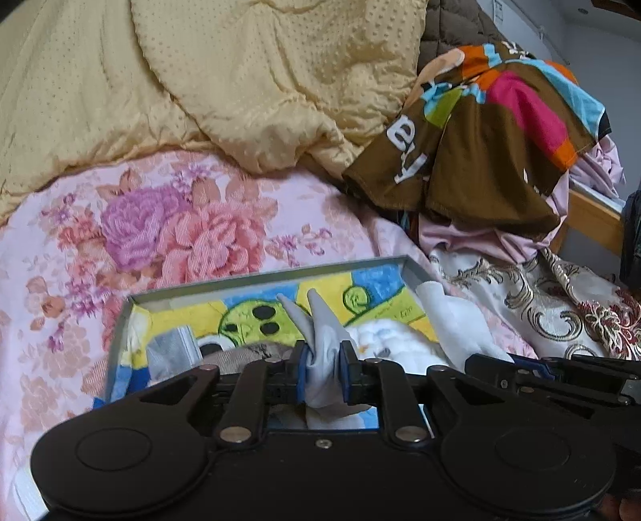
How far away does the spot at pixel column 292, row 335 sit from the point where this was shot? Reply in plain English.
From where the picture was taken, the spot at pixel column 292, row 335 is about 308 millimeters away.
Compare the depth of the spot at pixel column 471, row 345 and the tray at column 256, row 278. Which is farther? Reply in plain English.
Of the two, the spot at pixel column 471, row 345 and the tray at column 256, row 278, the farther is the tray at column 256, row 278.
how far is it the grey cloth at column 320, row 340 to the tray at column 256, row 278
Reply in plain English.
The grey cloth at column 320, row 340 and the tray at column 256, row 278 are 217 millimeters apart.
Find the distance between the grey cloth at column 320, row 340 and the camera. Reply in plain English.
The distance between the camera and the grey cloth at column 320, row 340 comes out to 141 millimeters.
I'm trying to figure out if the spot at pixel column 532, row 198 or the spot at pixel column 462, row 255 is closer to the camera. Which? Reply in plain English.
Of the spot at pixel column 532, row 198 and the spot at pixel column 462, row 255, the lower depth value goes to the spot at pixel column 532, row 198.
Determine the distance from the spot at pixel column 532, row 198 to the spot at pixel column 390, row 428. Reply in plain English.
From the spot at pixel column 532, row 198 to the spot at pixel column 390, row 428 it is 383 millimeters.
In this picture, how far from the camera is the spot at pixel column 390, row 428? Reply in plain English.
Seen from the camera, the spot at pixel column 390, row 428 lies at a depth of 62 millimeters.
